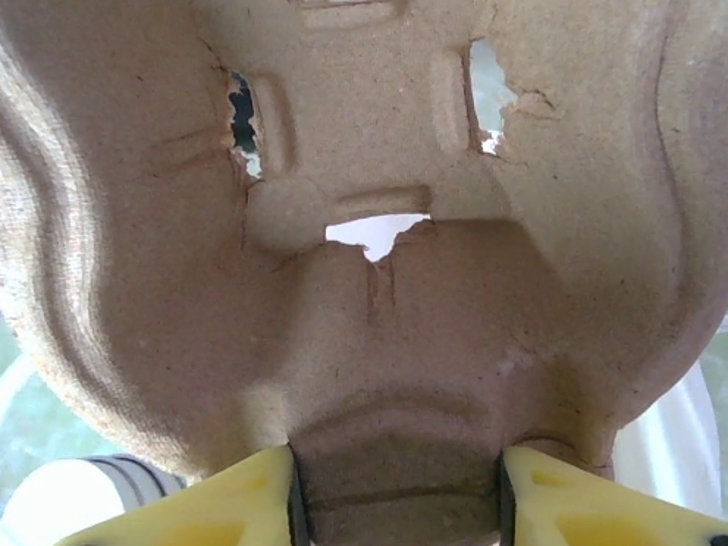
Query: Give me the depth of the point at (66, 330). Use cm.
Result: It's 8.3 cm away.
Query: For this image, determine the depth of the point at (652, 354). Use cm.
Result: 9.2 cm, roughly.
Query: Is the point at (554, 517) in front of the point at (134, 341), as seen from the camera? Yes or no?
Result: Yes.
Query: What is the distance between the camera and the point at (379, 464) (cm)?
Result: The camera is 8.8 cm from the point at (379, 464).
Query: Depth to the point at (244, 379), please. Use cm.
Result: The depth is 9.6 cm.
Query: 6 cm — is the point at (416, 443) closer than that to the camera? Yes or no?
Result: No.
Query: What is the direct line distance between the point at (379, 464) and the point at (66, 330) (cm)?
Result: approx 5.0 cm
